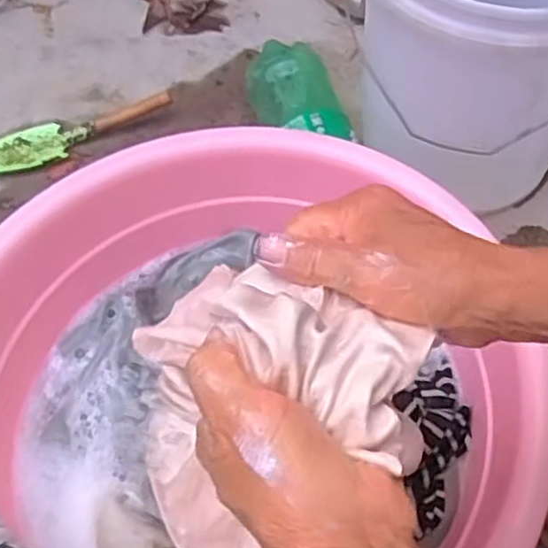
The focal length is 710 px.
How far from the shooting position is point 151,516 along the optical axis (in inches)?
24.25

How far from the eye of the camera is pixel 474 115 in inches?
26.83

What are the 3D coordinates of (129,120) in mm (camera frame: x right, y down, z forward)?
(-182, -196, 916)

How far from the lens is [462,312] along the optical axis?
12.34 inches

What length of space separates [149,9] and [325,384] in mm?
876

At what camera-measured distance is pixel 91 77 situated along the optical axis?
3.190 feet

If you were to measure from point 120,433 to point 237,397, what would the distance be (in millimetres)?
401

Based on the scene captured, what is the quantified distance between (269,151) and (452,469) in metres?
0.33

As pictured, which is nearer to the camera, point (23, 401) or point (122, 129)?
point (23, 401)

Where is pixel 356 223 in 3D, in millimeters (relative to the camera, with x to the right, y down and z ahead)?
(40, -25, 344)

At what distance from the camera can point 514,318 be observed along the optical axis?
31.1 centimetres

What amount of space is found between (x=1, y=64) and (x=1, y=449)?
0.57 metres

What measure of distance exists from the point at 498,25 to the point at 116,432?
1.594ft

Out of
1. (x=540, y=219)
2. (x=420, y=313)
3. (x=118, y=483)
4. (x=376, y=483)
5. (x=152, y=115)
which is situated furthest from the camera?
(x=152, y=115)

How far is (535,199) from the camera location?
2.787 ft

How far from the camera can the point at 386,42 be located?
0.65m

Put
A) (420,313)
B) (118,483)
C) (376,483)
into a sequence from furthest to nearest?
(118,483)
(420,313)
(376,483)

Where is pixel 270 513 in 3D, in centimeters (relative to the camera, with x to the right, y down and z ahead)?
(-0.1, 8.8, 27.1)

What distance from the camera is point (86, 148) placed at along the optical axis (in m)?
0.91

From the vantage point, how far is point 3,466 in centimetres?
64.5

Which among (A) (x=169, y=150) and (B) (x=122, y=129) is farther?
(B) (x=122, y=129)

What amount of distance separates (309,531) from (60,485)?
0.42 metres
